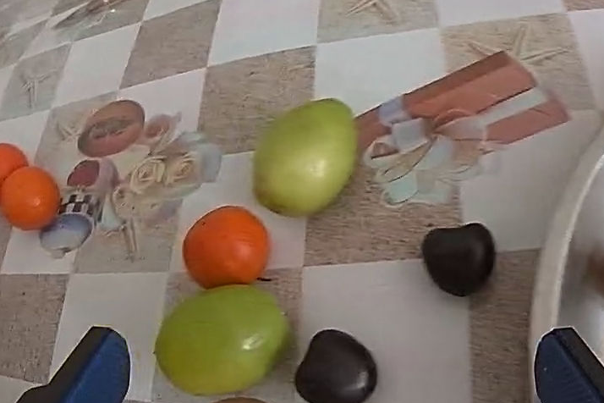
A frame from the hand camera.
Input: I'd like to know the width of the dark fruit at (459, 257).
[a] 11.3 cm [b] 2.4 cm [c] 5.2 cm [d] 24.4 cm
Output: b
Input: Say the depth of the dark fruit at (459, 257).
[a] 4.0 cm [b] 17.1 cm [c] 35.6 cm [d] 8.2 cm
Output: b
